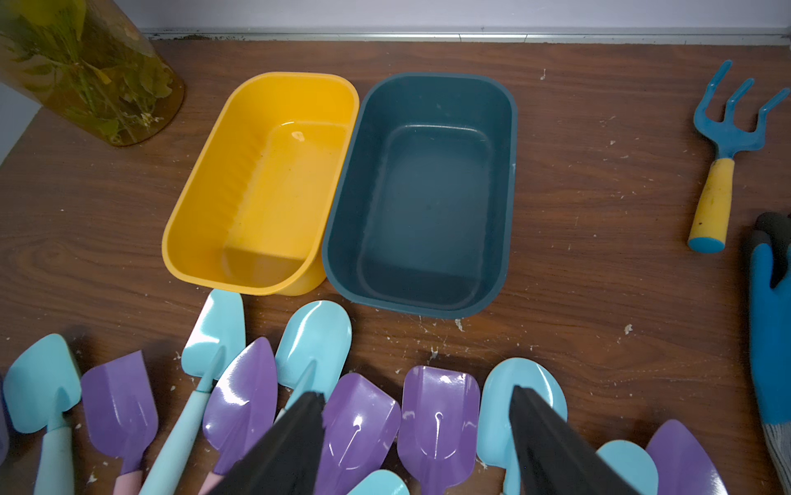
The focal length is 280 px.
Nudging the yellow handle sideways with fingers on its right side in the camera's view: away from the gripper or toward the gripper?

toward the gripper

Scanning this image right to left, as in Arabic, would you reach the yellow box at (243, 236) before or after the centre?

after

